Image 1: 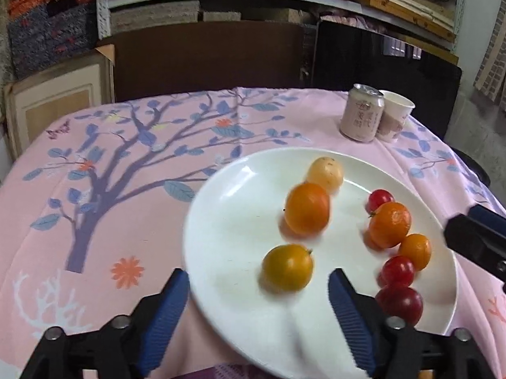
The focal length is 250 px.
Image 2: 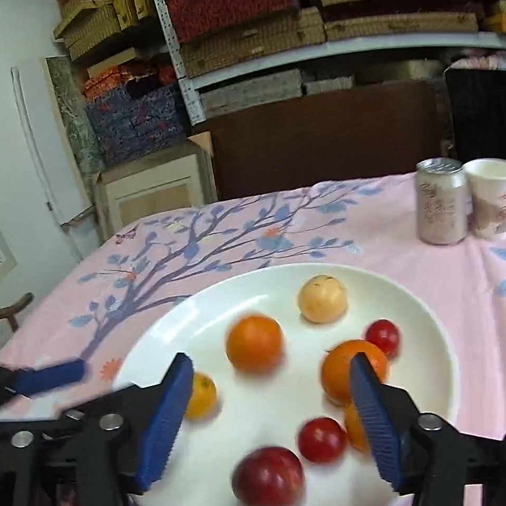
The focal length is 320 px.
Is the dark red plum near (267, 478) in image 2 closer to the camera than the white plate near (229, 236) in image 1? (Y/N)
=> Y
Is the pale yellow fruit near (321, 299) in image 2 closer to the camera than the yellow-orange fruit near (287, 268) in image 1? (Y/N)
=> N
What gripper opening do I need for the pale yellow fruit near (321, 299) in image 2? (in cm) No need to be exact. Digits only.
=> 4
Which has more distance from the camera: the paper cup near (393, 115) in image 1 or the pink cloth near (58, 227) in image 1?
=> paper cup
